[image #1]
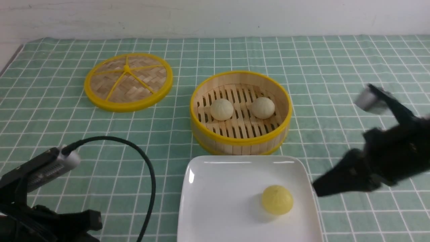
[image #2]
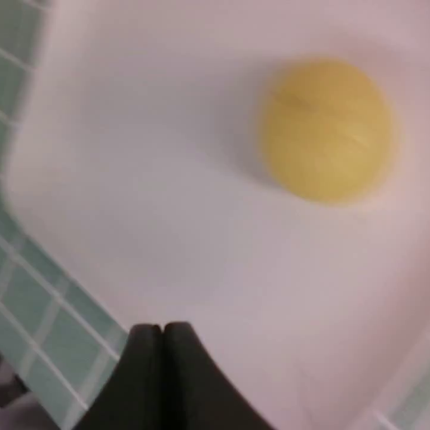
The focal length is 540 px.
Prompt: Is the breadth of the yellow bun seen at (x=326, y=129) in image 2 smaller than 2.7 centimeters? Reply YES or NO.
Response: NO.

